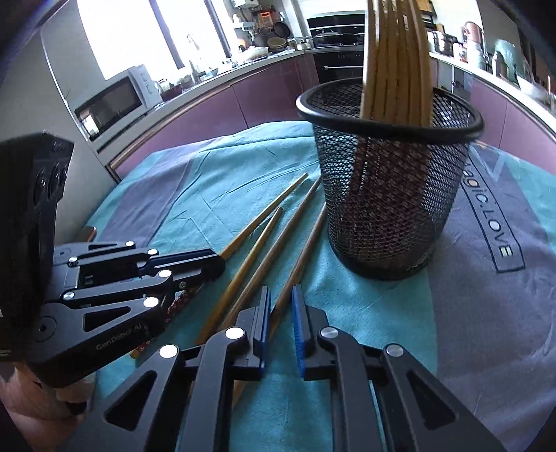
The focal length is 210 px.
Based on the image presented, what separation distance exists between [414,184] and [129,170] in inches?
27.73

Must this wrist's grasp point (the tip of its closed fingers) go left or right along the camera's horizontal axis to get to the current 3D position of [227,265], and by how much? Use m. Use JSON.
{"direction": "left", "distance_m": 0.039}

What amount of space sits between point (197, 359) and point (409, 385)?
2.96 inches

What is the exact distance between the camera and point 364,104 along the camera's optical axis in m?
0.10

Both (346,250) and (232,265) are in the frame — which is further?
(232,265)

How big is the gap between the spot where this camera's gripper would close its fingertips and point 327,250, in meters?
0.05

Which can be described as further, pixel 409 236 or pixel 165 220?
pixel 165 220

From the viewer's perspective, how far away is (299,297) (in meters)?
0.11

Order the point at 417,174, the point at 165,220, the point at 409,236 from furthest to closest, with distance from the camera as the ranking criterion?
1. the point at 165,220
2. the point at 409,236
3. the point at 417,174

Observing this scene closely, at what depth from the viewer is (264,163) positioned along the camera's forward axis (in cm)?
22.6

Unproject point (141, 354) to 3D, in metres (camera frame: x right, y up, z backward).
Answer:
(-0.106, -0.088, -0.122)

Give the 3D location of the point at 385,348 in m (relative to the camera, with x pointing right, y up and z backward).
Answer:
(0.040, -0.040, -0.065)

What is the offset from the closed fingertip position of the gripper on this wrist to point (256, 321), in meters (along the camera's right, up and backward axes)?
(-0.011, 0.001, 0.040)

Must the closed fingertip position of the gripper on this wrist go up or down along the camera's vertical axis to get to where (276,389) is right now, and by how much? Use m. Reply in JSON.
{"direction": "down", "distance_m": 0.044}

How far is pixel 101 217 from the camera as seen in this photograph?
29.8cm

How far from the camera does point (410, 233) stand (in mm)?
87

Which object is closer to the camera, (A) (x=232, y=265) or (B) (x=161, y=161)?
(A) (x=232, y=265)

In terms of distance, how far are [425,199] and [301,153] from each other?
170mm

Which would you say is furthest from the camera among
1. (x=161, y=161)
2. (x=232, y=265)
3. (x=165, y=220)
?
(x=161, y=161)

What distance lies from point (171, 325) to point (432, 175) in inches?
7.01

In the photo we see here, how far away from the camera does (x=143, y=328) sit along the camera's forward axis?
7.6cm

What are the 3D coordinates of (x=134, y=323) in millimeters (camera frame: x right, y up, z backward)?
(-62, -36, -71)

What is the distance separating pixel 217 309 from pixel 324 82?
2353 mm

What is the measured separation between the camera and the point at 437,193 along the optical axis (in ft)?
0.23

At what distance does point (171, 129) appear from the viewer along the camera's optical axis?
0.62 metres

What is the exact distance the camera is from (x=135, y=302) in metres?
0.08

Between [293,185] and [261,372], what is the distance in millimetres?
157
